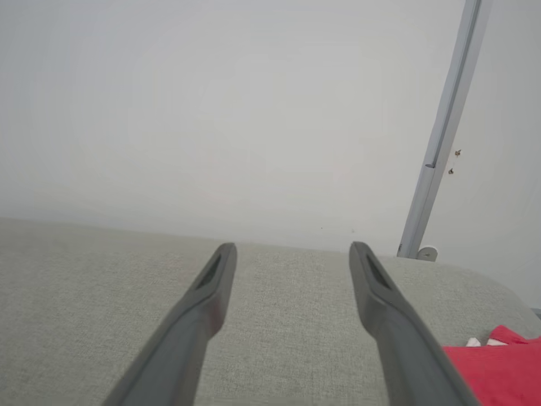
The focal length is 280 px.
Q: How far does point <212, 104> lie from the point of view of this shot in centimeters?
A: about 50.3 centimetres
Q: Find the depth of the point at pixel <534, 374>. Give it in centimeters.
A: about 19.9 centimetres
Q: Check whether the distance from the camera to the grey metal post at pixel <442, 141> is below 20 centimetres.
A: no
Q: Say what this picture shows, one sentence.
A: An open two-finger gripper over a grey textured surface, with a pale wall and a metal post behind and a red item at the lower right.
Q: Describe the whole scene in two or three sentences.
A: Two dark grey gripper fingers reach in from the bottom over a grey, fabric-like surface. Behind it is a plain pale wall, with a grey metal post standing toward the right. Something bright red, with a bit of white beside it, is partly visible in the lower right corner.
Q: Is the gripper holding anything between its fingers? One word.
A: No
